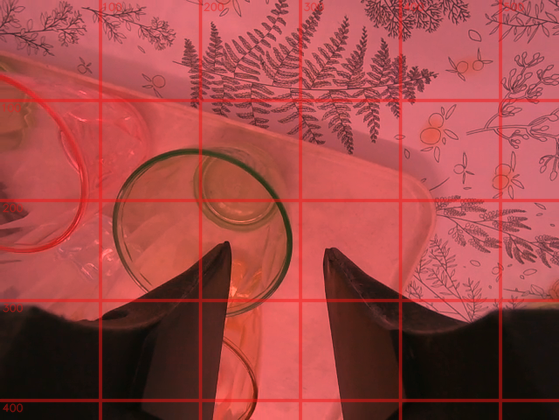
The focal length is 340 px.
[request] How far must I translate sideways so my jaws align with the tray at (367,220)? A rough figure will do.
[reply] Roughly 6 centimeters to the right for the tray at (367,220).
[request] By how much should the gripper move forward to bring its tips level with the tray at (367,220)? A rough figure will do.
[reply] It's 7 centimeters.
